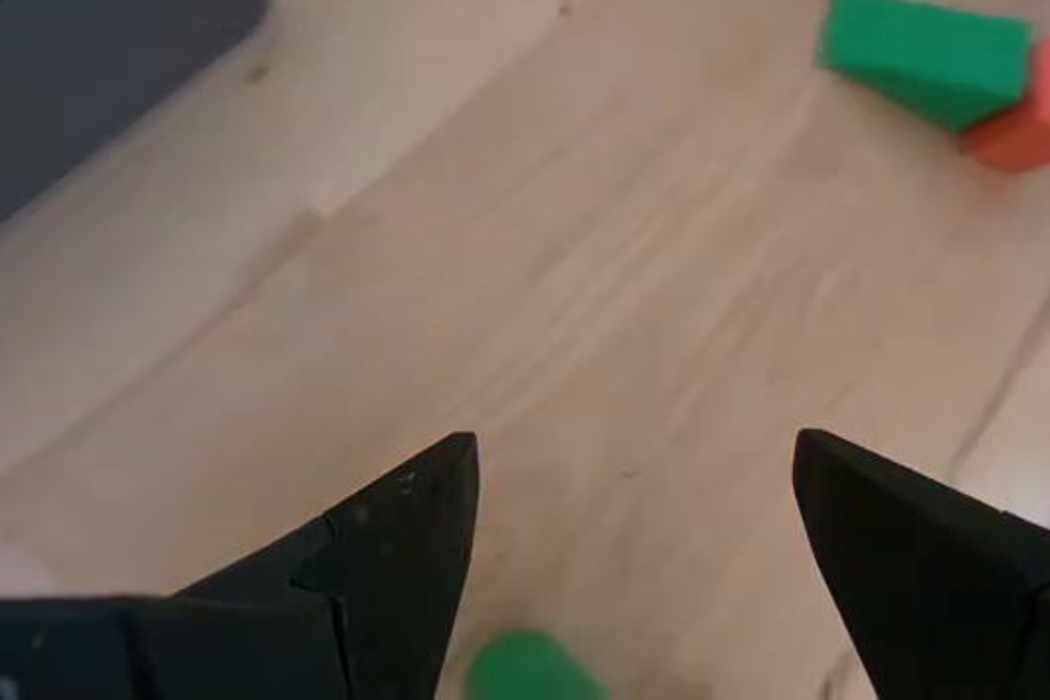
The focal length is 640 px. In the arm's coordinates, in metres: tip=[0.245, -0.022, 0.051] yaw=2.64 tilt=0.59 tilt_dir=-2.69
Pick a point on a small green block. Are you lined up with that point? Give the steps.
Small green block: at (940, 56)
Where the gripper would land: (530, 452)
Error right in the picture ≈ 0.133 m
Error up in the picture ≈ 0.126 m
Picture right, in the arm's axes = (cos(yaw), sin(yaw)) = (cos(2.64), sin(2.64)) = (-0.877, 0.481)
Picture up, in the arm's axes = (-sin(yaw), cos(yaw)) = (-0.481, -0.877)
Move = error right × picture right + error up × picture up = 0.133 × (-0.877, 0.481) + 0.126 × (-0.481, -0.877) = (-0.177, -0.047) m
Target = tip + move = (0.245, -0.022) + (-0.177, -0.047) = (0.068, -0.069) m
Distance to move = √((-0.177)² + (-0.047)²) = 0.183 m
Lined up (within 0.02 m)? 0.183 ≥ 0.02, so no
